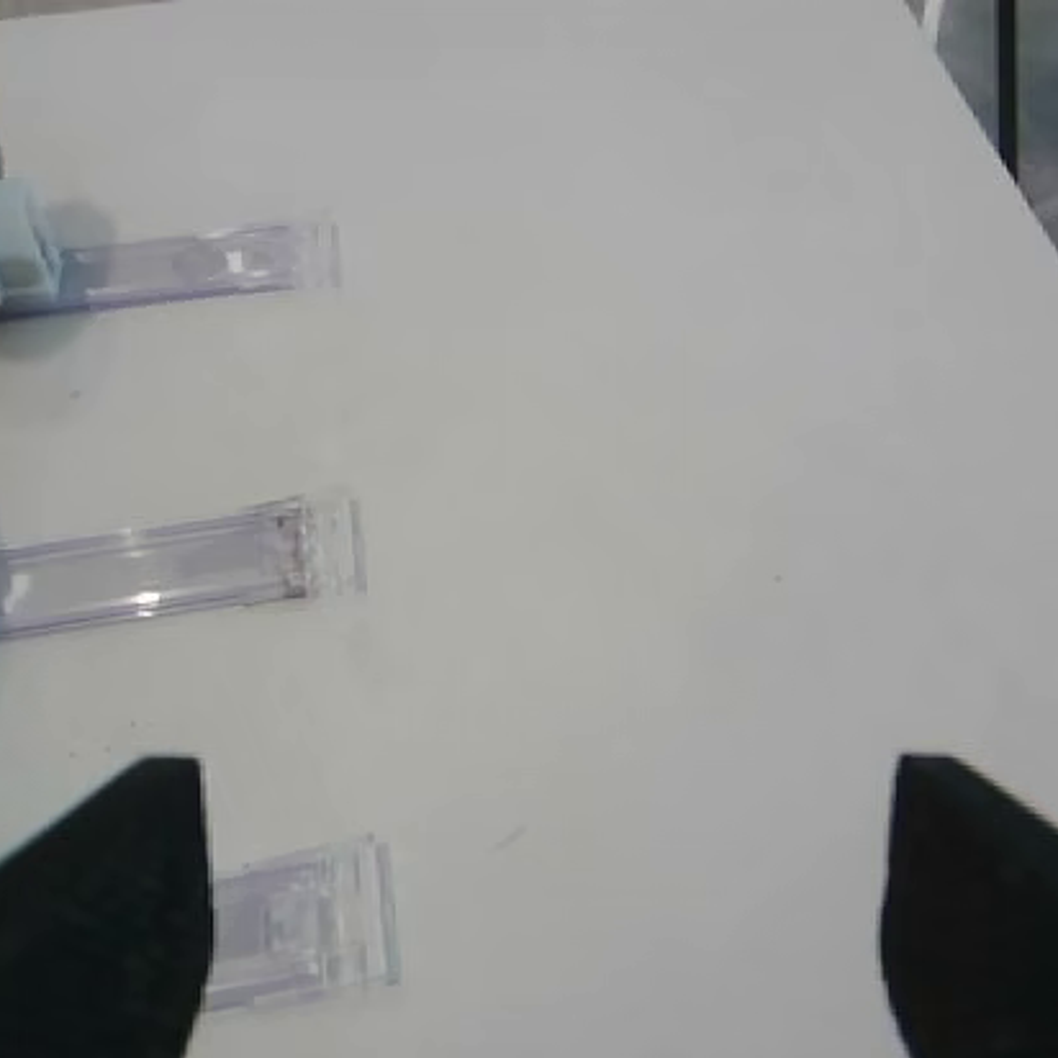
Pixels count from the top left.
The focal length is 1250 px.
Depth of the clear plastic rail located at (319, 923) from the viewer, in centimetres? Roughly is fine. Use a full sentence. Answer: The range from the camera to the clear plastic rail located at (319, 923) is 33 centimeters.
